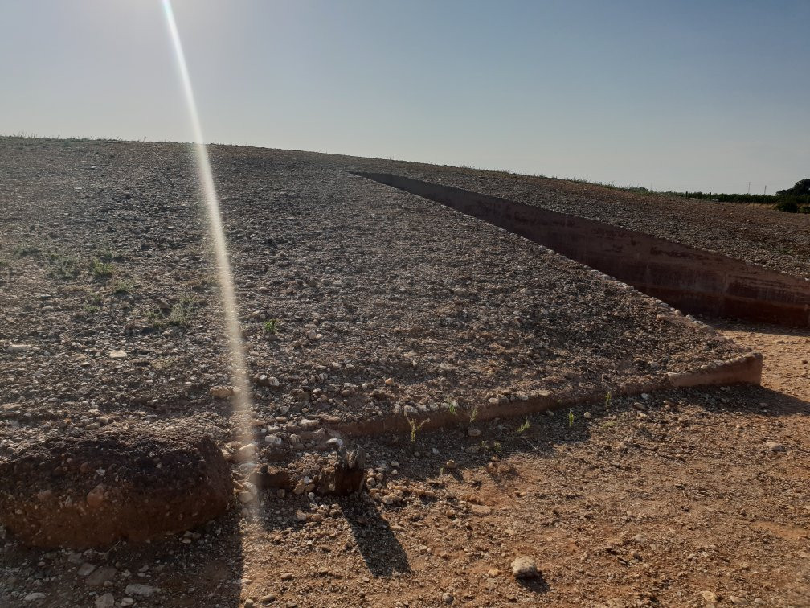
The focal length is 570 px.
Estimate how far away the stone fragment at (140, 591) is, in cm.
269.5
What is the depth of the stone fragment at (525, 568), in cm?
303.9
